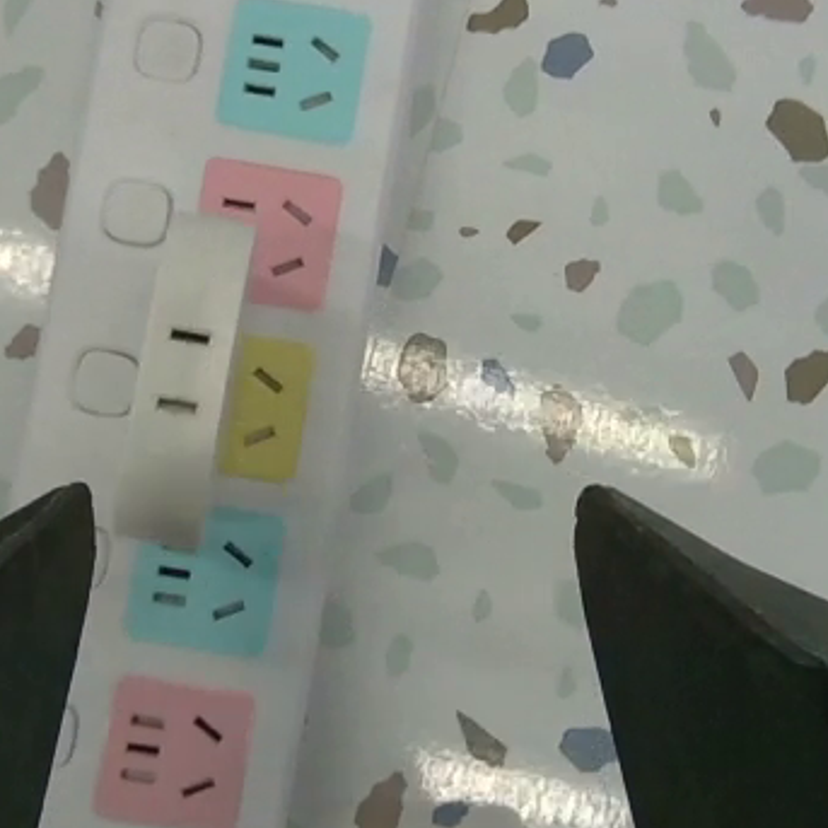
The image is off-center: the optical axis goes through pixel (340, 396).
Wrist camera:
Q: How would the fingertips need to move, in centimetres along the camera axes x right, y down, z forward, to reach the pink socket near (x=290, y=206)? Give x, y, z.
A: (-1.1, -6.4, 8.2)
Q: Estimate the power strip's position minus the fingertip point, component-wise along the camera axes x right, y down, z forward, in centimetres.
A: (-2.1, -9.1, 8.3)
